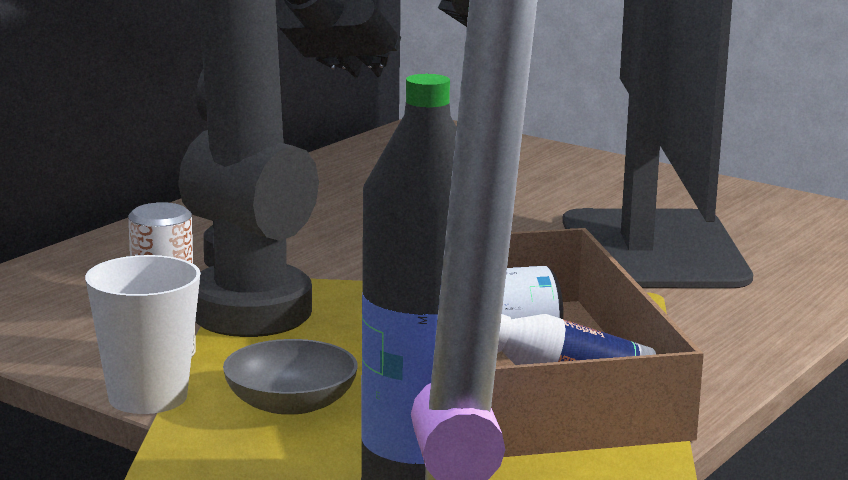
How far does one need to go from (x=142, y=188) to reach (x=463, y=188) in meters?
0.906

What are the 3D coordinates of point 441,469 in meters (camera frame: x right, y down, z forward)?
(0.011, 0.150, 1.110)

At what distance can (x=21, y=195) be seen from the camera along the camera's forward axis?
175.4cm

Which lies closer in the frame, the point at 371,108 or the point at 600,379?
the point at 600,379

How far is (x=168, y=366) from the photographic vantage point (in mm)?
1360

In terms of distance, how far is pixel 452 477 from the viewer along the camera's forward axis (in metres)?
1.113

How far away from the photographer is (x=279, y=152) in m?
1.484

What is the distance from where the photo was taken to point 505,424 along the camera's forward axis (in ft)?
4.271

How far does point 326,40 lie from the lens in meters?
1.904

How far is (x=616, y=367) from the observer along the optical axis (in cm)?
130.6

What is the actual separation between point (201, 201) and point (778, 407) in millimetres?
536

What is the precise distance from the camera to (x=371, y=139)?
2.135 meters

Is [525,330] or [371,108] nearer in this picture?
[525,330]

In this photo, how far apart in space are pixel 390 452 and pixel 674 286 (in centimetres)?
53.3

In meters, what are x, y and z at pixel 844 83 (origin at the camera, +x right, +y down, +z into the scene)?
(1.044, -0.388, 4.213)

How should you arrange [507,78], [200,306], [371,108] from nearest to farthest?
[507,78], [200,306], [371,108]

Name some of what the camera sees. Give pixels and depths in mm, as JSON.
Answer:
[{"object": "monitor", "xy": [689, 138], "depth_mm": 1560}, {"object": "cup", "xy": [145, 329], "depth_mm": 1337}]

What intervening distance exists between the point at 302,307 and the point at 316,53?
48.0 cm
